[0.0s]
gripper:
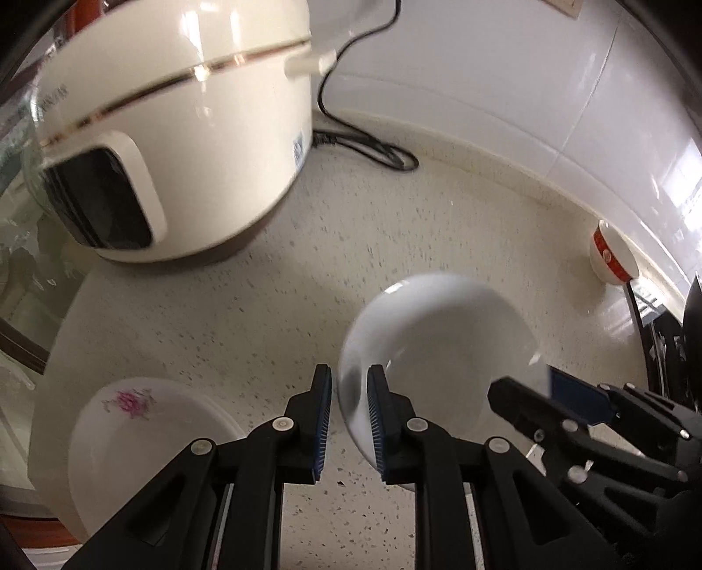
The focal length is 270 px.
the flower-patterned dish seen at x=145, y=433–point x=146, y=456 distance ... 0.015 meters
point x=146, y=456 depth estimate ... 0.107 meters
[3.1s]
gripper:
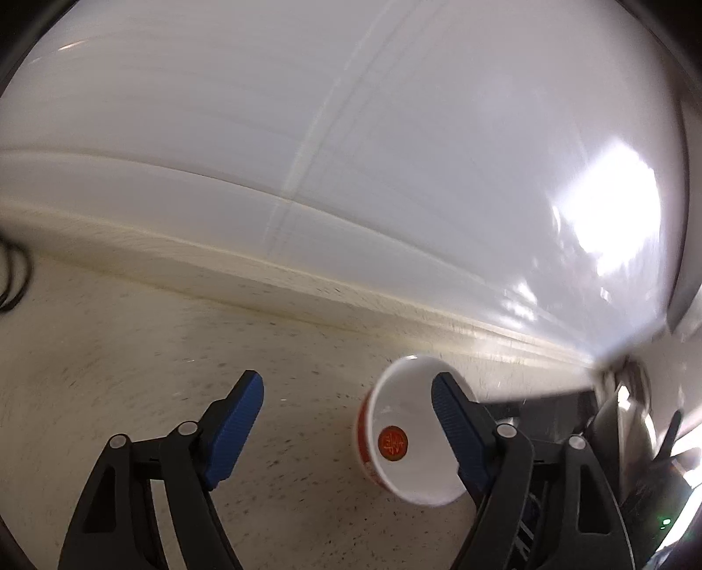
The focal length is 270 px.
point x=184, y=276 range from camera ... 0.139 meters
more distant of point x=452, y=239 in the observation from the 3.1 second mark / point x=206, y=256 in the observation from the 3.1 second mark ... Point x=452, y=239 in the observation from the 3.1 second mark
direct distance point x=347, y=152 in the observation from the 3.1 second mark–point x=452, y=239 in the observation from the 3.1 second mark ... 0.089 meters
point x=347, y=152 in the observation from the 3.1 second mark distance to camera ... 0.116 meters
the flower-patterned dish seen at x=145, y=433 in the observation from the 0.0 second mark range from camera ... 0.111 meters
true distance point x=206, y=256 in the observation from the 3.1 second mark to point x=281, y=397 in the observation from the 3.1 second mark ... 0.094 meters
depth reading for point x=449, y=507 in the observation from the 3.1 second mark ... 0.157 meters
